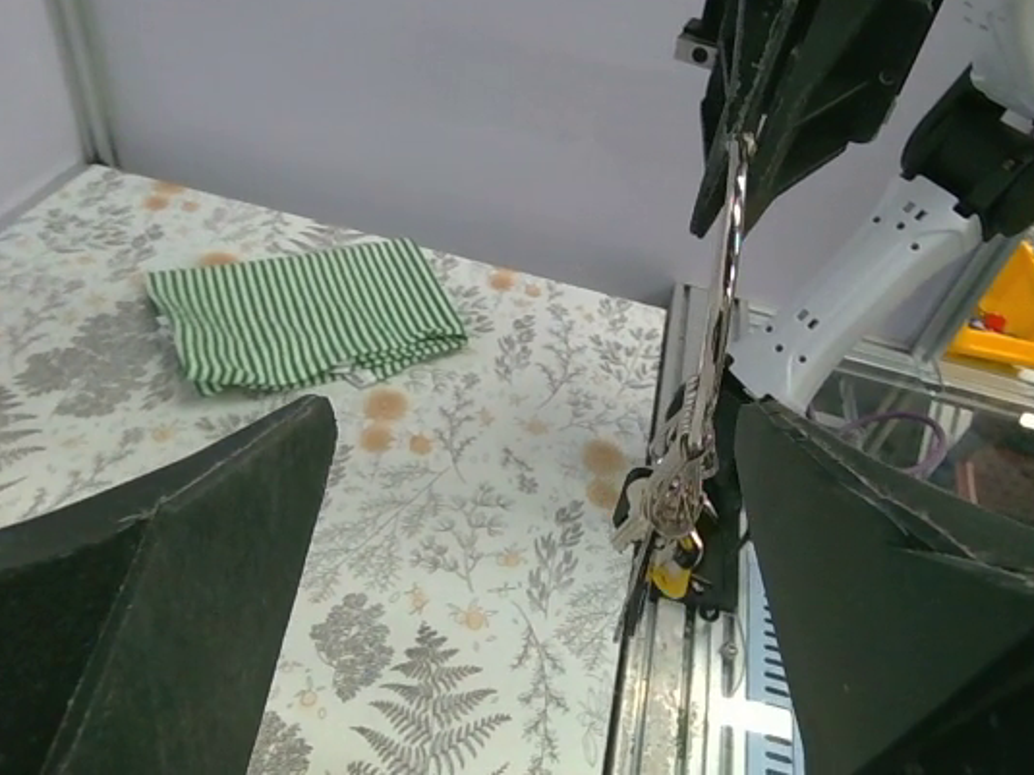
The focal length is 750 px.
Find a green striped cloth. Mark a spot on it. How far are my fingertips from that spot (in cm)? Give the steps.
Where the fingertips would meet: at (530, 415), depth ≈ 14.9 cm
Green striped cloth: at (362, 312), depth ≈ 75.5 cm
Forward = object depth − fingertip depth = 75.5 − 14.9 = 60.6 cm
Right of the fingertips ≈ -18.4 cm
Down from the fingertips ≈ -2.8 cm
Straight-line distance = √(forward² + right² + down²) = √(60.6² + (-18.4)² + (-2.8)²) = 63.4 cm
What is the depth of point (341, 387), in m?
0.69
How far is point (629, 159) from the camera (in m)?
0.82
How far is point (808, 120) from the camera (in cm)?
24.6
